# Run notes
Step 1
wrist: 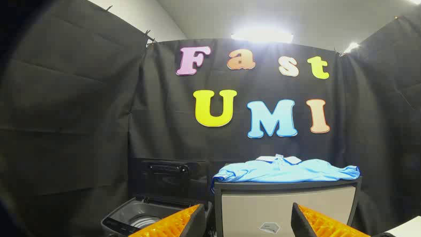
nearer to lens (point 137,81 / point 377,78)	Point 377,78.
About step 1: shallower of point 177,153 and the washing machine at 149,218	The washing machine at 149,218.
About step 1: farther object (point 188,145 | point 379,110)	Point 188,145.
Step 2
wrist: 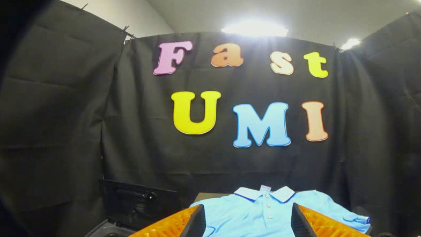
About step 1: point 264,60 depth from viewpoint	134.8cm.
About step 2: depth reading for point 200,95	116.3cm.
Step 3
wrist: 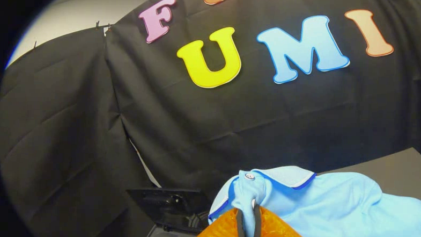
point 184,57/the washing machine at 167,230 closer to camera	The washing machine at 167,230.
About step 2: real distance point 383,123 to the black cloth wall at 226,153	95.0cm.
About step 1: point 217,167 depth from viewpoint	117.9cm.
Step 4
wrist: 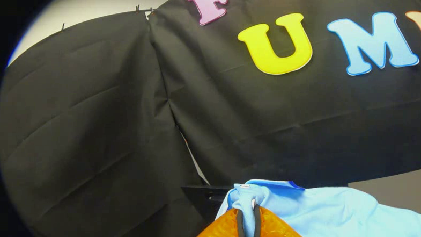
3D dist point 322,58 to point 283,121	38.9cm.
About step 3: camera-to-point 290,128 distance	76.9cm.
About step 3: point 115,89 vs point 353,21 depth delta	53.0cm.
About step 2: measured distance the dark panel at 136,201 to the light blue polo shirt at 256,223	45.7cm.
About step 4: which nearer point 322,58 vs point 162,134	Point 322,58.
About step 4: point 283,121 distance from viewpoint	77.8cm.
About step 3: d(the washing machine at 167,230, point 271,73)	87.3cm.
